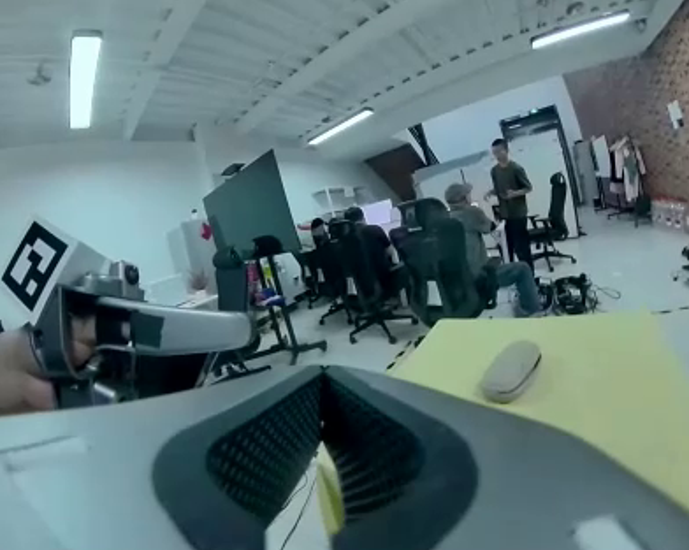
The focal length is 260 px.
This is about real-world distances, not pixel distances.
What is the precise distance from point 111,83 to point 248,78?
4.681 ft

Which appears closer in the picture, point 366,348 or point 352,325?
point 366,348

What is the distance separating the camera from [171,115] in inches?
97.79

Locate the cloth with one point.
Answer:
(638, 413)

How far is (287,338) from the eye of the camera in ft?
9.198

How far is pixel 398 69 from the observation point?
2.810 m

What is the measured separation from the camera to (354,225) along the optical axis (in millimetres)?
2188

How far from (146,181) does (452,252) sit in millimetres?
3285

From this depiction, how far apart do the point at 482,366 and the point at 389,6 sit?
2.762 metres

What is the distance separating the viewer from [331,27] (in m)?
1.787

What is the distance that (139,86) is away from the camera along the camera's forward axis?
1.670m

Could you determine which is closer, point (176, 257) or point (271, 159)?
point (271, 159)

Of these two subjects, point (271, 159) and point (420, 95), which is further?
point (420, 95)

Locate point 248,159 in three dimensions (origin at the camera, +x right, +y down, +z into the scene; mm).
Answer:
(-1401, -1672, 3449)

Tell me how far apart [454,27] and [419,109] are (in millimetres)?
1585

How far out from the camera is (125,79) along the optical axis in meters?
1.556

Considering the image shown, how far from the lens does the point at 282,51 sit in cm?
199.4

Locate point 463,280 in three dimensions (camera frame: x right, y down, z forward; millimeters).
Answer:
(711, 43, 1528)
